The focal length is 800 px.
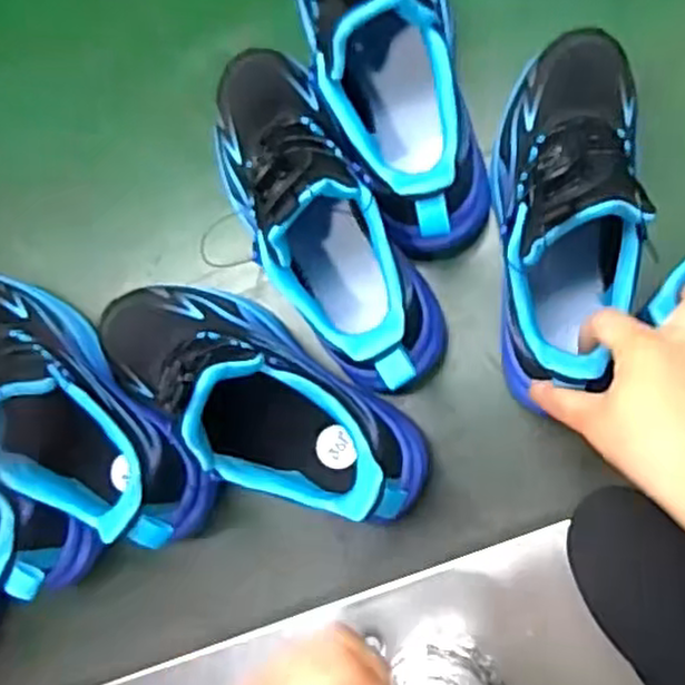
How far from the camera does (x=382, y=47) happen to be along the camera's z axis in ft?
1.814

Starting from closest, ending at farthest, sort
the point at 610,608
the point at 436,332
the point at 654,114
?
the point at 610,608, the point at 436,332, the point at 654,114

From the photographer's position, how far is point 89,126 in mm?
608

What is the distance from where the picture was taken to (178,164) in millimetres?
590

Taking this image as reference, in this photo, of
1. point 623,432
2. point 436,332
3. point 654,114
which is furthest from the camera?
point 654,114

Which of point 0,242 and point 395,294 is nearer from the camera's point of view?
point 395,294

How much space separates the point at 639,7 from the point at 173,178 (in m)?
0.341

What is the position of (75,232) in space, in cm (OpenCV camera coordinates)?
(-19.2, -7.7, 59.8)

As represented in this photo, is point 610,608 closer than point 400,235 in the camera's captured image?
Yes

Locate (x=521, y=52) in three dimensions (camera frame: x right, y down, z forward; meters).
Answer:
(0.124, -0.196, 0.564)

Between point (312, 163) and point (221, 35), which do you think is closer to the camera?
point (312, 163)

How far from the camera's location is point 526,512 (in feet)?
1.661

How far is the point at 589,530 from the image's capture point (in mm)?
426

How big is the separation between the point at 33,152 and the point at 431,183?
324 millimetres

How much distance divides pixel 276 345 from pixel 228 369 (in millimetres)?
70

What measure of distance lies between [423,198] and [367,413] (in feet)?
0.422

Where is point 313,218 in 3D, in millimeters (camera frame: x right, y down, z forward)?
(-18, -80, 539)

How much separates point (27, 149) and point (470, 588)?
46.9cm

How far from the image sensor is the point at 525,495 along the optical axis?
508 mm

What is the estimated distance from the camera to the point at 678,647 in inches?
16.23

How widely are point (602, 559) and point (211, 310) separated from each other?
28.3 cm

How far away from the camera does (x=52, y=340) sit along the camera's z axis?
0.527 metres

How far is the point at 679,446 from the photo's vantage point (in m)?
0.351
